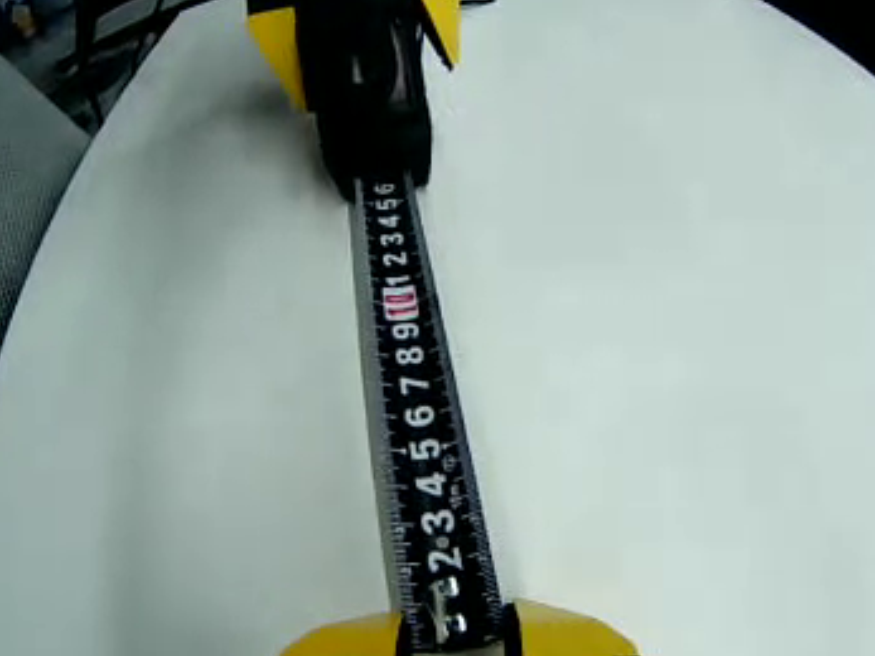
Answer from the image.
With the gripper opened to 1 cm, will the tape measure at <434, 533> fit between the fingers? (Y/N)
N

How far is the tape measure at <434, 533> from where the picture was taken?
around 5.0 in

